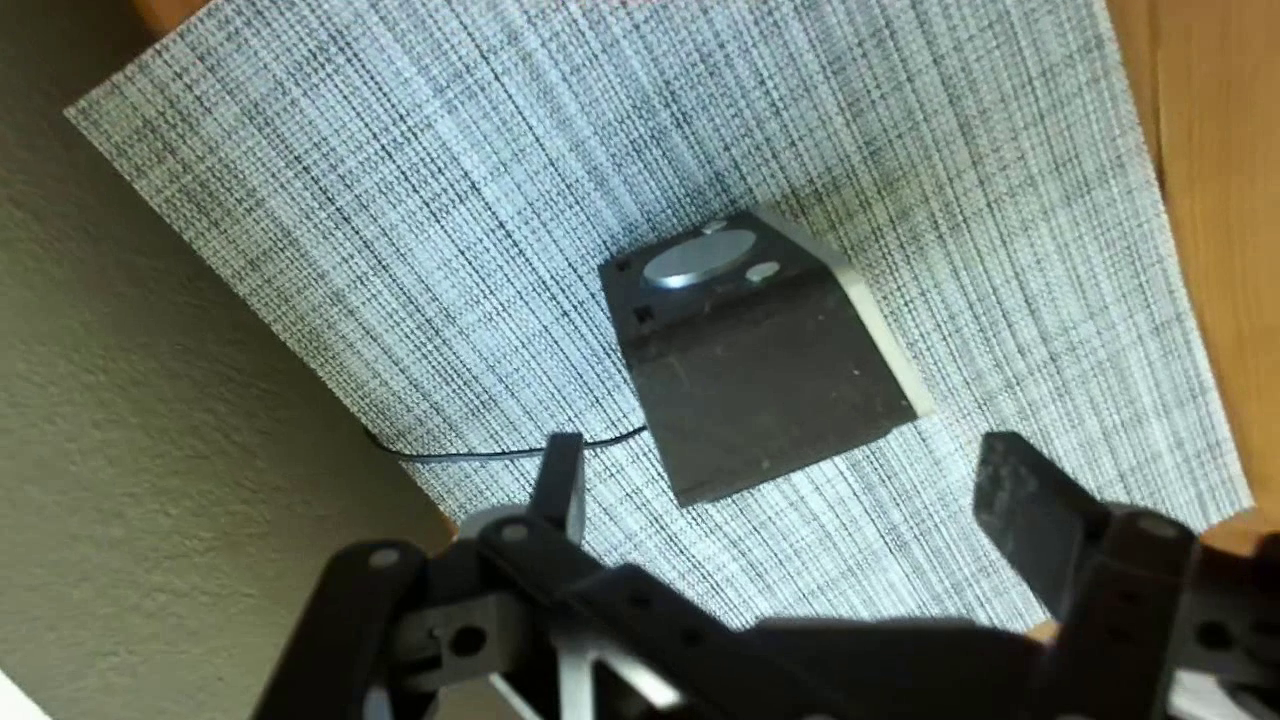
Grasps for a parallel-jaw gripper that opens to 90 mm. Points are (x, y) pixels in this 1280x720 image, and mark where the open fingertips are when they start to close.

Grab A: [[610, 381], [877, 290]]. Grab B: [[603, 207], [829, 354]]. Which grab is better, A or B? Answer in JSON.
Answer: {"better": "A", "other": "finger_hits_object"}

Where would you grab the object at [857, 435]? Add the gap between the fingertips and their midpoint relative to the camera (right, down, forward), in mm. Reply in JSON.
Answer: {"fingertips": [[627, 413], [889, 319]], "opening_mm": 90, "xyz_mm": [37, 1, 237]}

